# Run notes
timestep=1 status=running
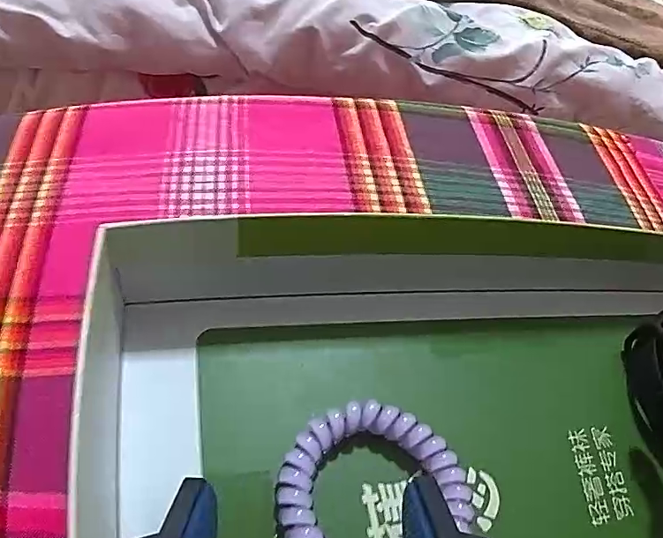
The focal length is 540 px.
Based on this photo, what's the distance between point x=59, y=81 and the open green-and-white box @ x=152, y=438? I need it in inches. 17 in.
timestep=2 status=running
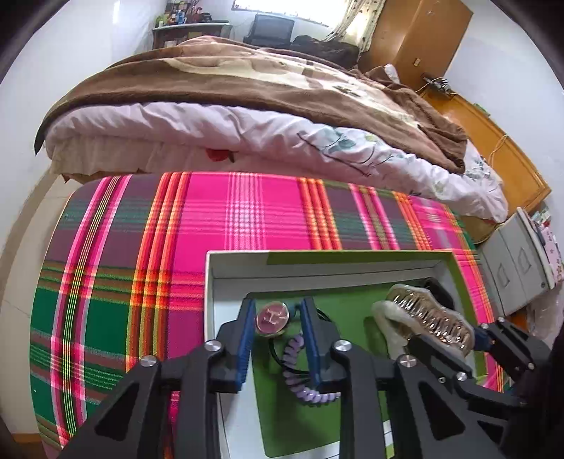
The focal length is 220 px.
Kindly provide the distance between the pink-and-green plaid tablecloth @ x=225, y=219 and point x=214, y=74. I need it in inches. 24 in.
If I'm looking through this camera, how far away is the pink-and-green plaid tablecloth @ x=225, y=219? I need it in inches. 7 in.
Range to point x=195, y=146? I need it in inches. 16 in.
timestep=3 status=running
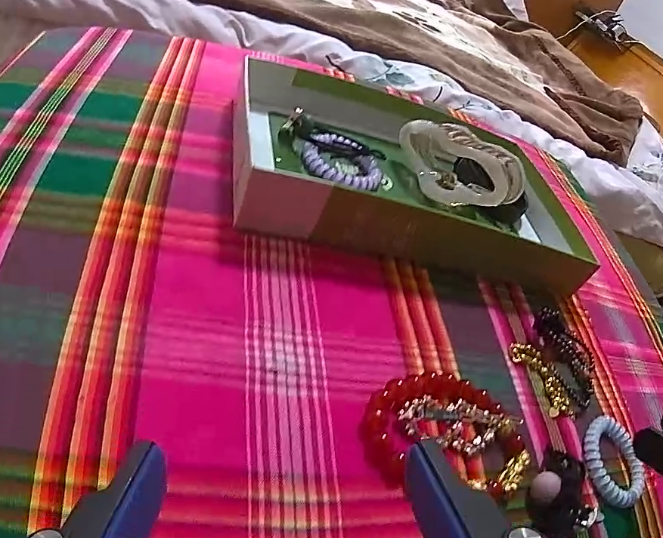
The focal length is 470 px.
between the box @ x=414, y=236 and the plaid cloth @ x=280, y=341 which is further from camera The box.
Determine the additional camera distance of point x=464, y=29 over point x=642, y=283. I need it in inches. 37 in.
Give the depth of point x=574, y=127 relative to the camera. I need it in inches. 39 in.
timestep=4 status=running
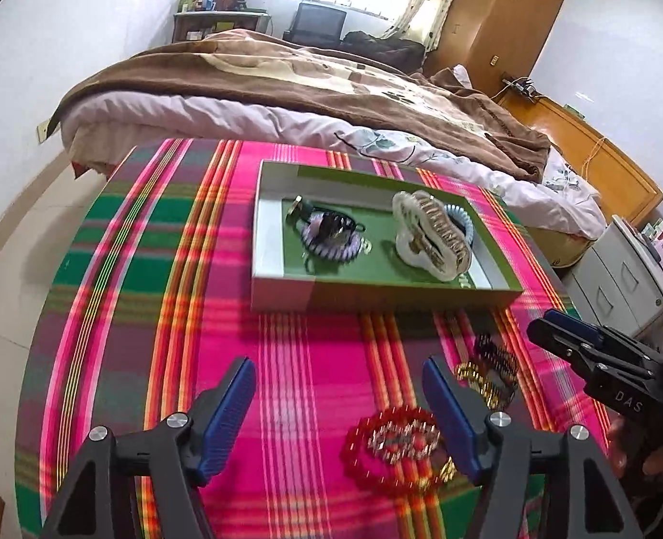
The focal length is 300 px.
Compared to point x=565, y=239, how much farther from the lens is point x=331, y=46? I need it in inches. 48 in.
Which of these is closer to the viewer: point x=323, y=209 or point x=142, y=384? Point x=142, y=384.
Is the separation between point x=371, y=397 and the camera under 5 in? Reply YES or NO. NO.
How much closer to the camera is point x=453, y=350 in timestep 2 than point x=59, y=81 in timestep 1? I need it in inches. 14 in.
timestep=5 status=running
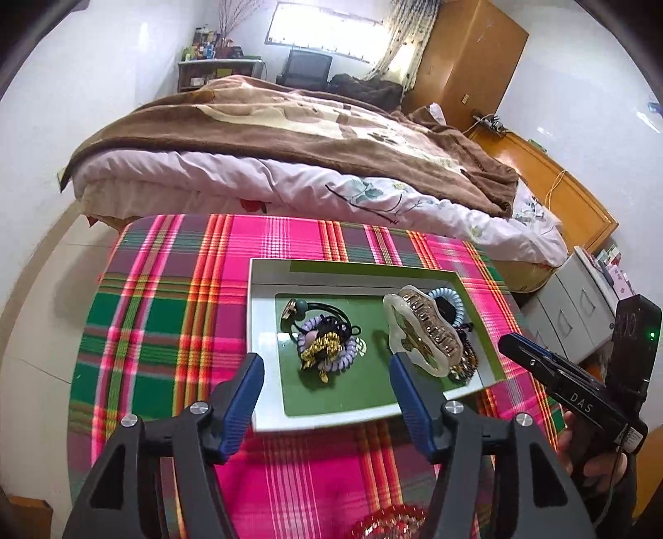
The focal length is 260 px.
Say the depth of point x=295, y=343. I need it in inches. 9 in.
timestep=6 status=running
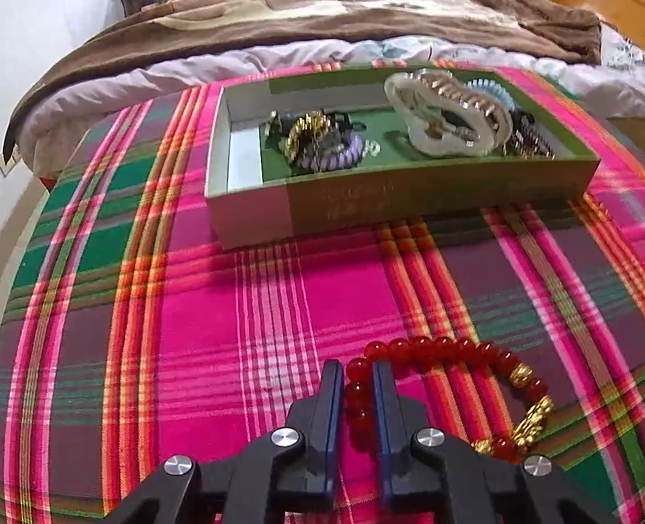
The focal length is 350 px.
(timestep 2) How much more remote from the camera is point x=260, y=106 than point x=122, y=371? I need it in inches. 14 in.
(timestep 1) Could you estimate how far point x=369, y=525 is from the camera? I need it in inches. 5 in.
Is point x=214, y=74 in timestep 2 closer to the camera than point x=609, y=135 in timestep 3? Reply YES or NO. YES.
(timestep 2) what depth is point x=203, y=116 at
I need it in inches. 15 in.
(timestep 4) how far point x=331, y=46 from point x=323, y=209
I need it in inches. 101 in.
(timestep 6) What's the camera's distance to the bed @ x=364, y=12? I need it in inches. 29 in.
